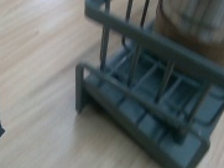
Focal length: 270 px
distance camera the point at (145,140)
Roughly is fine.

18 cm

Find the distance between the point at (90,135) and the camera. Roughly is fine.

21 cm

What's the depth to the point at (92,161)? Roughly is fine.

19 cm

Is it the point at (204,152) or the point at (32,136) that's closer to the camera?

The point at (204,152)

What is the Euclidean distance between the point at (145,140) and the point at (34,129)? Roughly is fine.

8 cm

